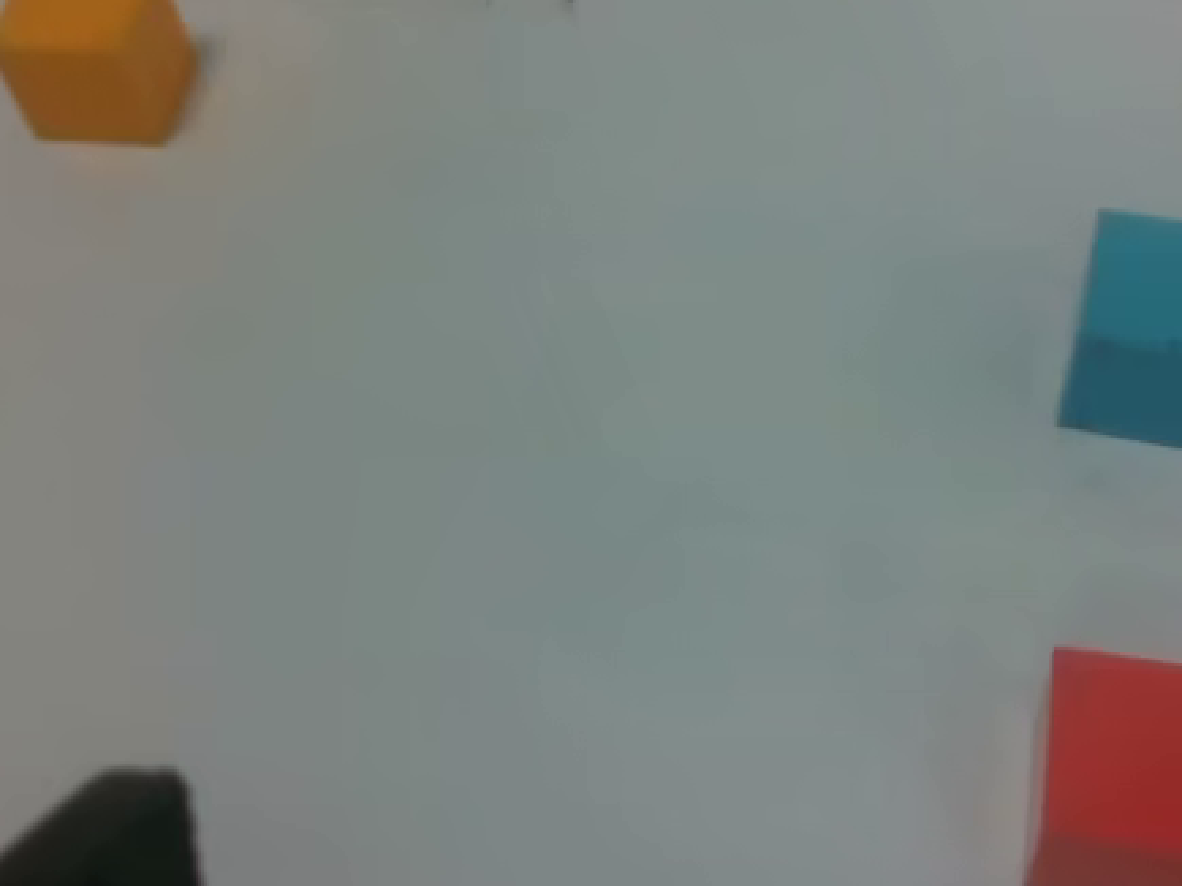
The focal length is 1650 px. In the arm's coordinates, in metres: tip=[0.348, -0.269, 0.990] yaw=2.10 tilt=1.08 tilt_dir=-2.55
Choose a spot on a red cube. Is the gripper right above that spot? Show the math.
Red cube: at (1142, 781)
Where the gripper would land: below the image
Offset right in the image ≈ 0.079 m
Offset up in the image ≈ 0.094 m
Image right, in the arm's axes = (cos(yaw), sin(yaw)) = (cos(2.10), sin(2.10)) = (-0.505, 0.863)
Image up, in the arm's axes = (-sin(yaw), cos(yaw)) = (-0.863, -0.505)
Move = offset right * image right + offset up * image up = 0.079 * (-0.505, 0.863) + 0.094 * (-0.863, -0.505) = (-0.121, 0.021) m
Goal = tip + move = (0.348, -0.269) + (-0.121, 0.021) = (0.227, -0.248) m
Distance to move = sqrt((-0.121)^2 + 0.021^2) = 0.123 m
Lined up (within 0.02 m)? 0.123 >= 0.02, so no
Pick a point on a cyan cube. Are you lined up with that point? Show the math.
Cyan cube: at (1167, 330)
Where the gripper would land: below the image
Offset right in the image ≈ 0.104 m
Offset up in the image ≈ 0.200 m
Image right, in the arm's axes = (cos(yaw), sin(yaw)) = (cos(2.10), sin(2.10)) = (-0.505, 0.863)
Image up, in the arm's axes = (-sin(yaw), cos(yaw)) = (-0.863, -0.505)
Move = offset right * image right + offset up * image up = 0.104 * (-0.505, 0.863) + 0.200 * (-0.863, -0.505) = (-0.225, -0.011) m
Goal = tip + move = (0.348, -0.269) + (-0.225, -0.011) = (0.123, -0.280) m
Distance to move = sqrt((-0.225)^2 + (-0.011)^2) = 0.225 m
Lined up (within 0.02 m)? 0.225 >= 0.02, so no
